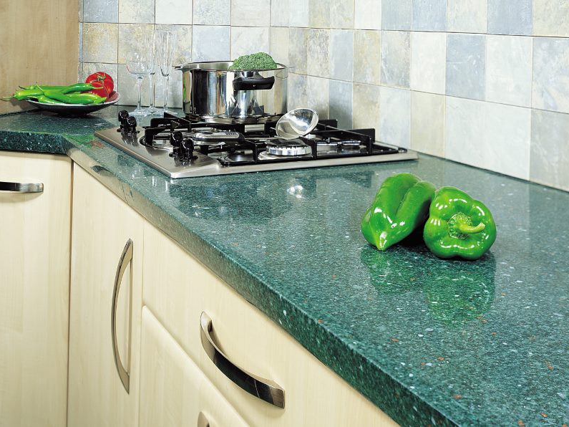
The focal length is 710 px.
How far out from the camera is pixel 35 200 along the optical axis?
5.83 feet

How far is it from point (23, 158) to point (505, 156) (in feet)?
3.77

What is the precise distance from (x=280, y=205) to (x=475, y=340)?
0.54m

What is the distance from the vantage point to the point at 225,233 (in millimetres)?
957

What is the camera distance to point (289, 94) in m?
2.28

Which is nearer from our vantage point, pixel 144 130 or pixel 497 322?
pixel 497 322

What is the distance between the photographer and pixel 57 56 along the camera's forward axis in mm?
2345

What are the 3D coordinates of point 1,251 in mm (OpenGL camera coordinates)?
(-720, -96, -1808)

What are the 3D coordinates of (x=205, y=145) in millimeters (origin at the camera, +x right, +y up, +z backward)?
(-168, 144, -1515)

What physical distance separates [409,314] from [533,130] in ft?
2.57

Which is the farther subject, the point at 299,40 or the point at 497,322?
the point at 299,40

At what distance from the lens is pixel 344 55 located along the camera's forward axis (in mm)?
1953

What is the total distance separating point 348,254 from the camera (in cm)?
89

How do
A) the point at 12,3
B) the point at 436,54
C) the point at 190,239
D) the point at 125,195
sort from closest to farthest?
the point at 190,239 → the point at 125,195 → the point at 436,54 → the point at 12,3

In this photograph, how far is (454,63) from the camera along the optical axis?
1.54 meters

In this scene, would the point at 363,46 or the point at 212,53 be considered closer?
the point at 363,46

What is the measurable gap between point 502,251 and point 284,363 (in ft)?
1.15

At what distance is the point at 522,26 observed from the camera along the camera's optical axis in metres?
1.35

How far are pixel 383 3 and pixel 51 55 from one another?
1.15 m

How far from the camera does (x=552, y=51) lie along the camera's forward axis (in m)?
1.29

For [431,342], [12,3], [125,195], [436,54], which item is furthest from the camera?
[12,3]

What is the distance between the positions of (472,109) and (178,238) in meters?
0.77

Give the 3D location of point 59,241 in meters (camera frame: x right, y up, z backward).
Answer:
(-0.56, -0.07, -1.77)
